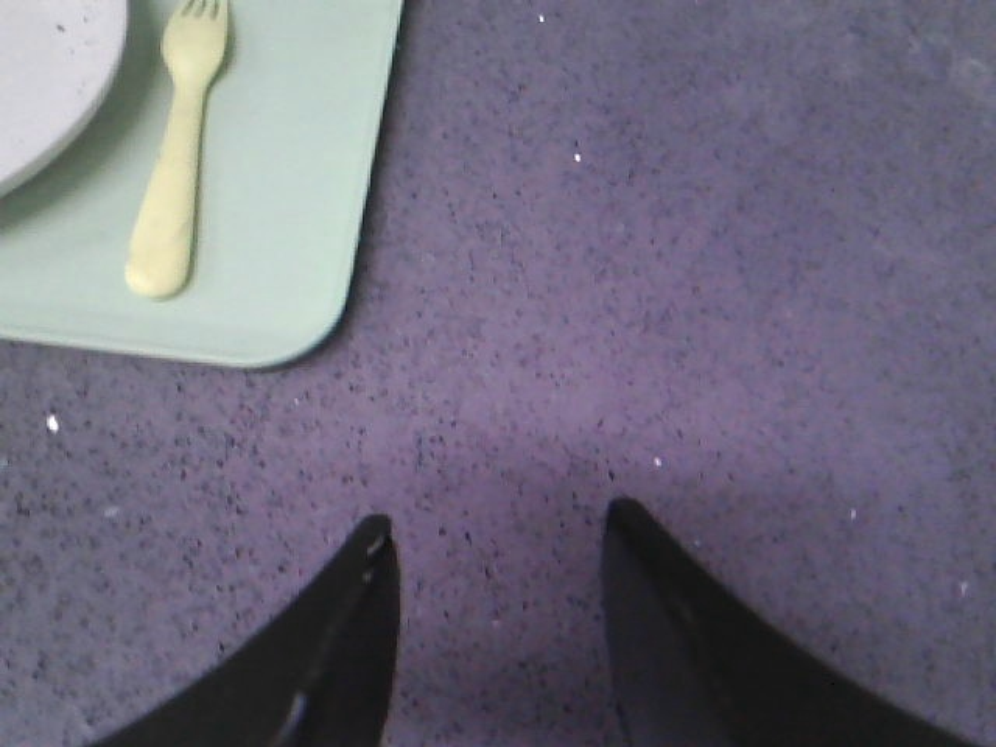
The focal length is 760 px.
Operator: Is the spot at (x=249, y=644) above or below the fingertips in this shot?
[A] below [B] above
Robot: A
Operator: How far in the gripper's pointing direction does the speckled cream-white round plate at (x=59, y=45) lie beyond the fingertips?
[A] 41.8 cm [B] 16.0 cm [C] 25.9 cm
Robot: C
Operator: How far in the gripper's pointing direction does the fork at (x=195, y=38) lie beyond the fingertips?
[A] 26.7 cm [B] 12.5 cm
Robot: A
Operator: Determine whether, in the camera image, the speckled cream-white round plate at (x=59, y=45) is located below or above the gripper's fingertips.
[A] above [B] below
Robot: A
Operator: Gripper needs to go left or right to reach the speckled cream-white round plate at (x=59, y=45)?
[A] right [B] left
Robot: B
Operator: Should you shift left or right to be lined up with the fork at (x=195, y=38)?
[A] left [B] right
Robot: A
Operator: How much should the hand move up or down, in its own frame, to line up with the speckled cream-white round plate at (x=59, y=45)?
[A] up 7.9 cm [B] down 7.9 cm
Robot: A
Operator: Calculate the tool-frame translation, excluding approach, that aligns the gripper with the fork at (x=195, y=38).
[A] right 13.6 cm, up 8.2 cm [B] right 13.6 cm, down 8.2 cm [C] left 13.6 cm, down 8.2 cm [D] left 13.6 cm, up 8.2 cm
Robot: D
